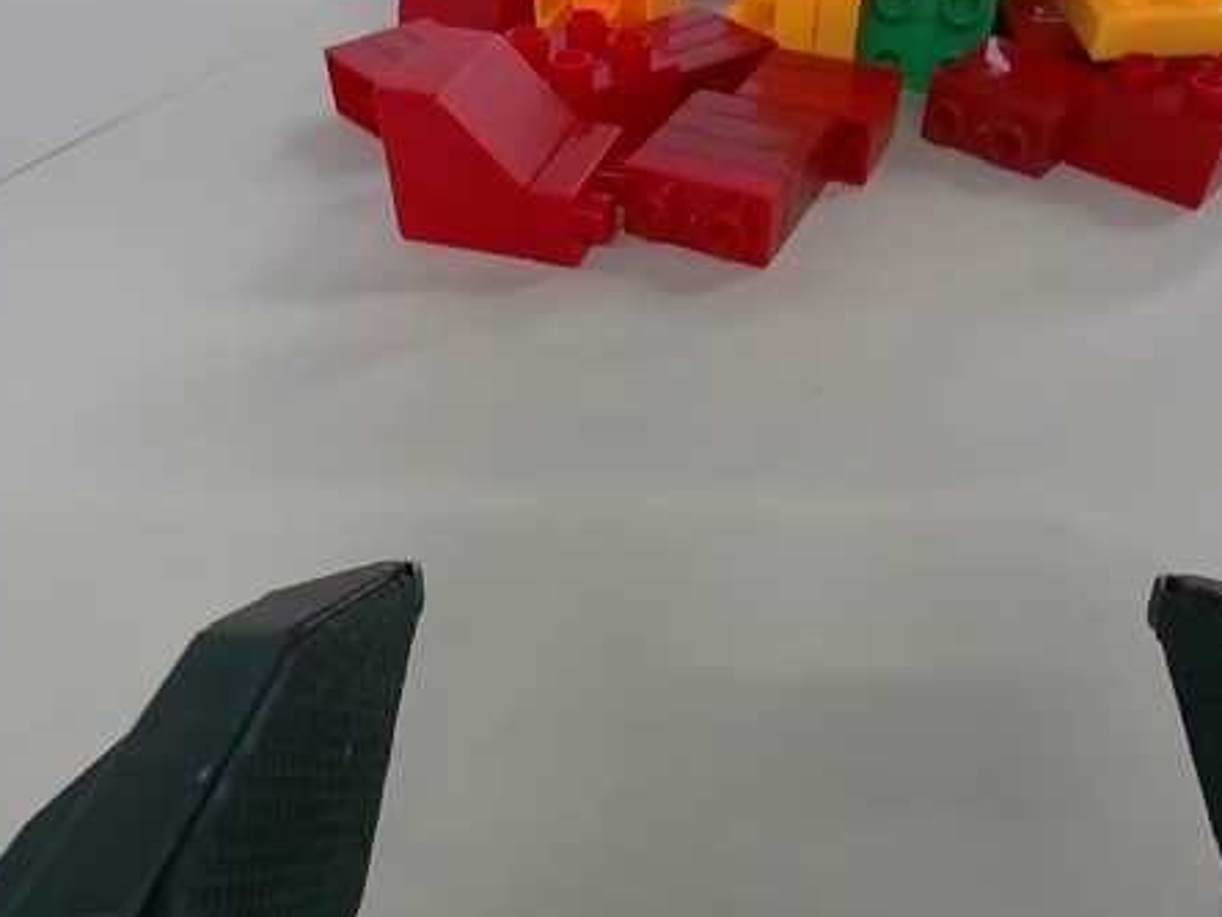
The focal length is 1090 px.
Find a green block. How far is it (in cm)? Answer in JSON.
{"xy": [923, 17], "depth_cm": 23.5}
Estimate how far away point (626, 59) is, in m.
0.216
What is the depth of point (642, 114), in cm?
22.5
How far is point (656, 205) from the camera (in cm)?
20.4
